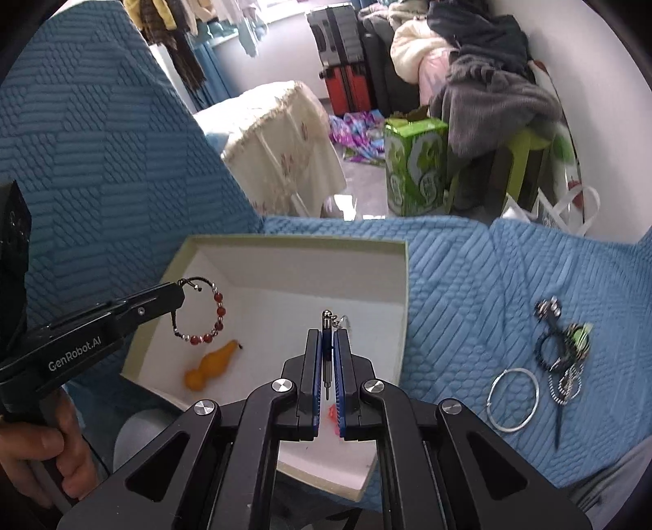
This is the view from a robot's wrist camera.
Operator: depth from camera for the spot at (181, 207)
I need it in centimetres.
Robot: Roughly 26.8 centimetres.
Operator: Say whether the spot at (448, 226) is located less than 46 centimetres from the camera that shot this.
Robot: Yes.
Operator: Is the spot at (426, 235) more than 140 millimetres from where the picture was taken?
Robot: Yes.
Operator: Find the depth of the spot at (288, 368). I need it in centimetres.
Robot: Maybe 9.0 centimetres.
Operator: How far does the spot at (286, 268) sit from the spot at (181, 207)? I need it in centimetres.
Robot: Around 15.7 centimetres.
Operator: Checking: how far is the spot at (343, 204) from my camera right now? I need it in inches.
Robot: Looks like 40.6 inches.
